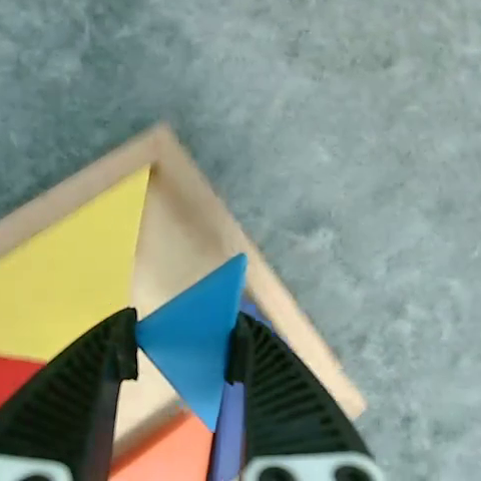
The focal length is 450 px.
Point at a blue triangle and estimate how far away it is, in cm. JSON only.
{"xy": [185, 335], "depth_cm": 11.2}
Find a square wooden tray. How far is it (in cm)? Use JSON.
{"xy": [189, 232], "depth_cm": 15.8}
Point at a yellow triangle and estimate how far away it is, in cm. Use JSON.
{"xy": [42, 295], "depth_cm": 14.2}
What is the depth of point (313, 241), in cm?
16.6
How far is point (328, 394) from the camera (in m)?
0.090
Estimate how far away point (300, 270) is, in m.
0.164
